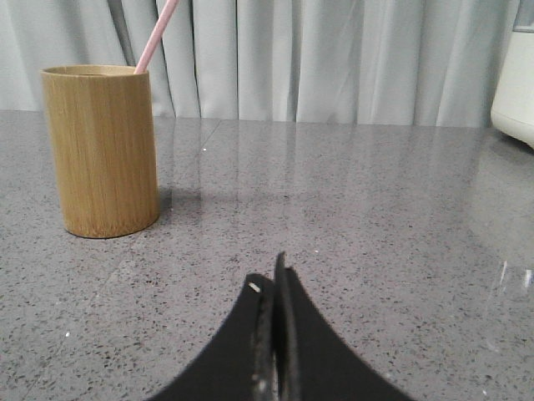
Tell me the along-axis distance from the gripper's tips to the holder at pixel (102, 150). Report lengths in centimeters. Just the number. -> 20.5
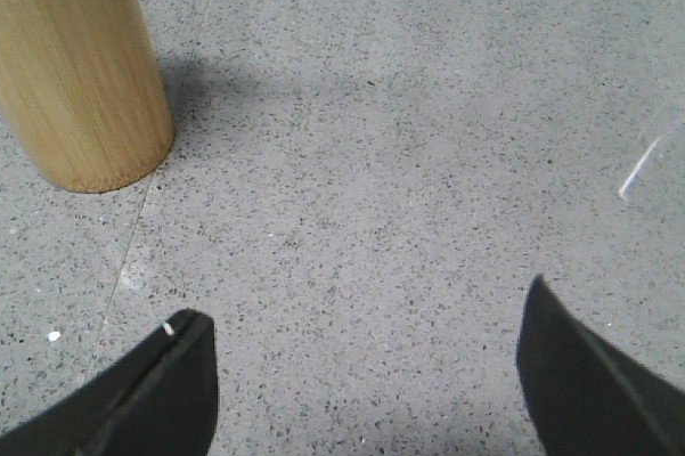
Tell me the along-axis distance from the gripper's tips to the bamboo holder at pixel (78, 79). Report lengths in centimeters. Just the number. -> 15.5
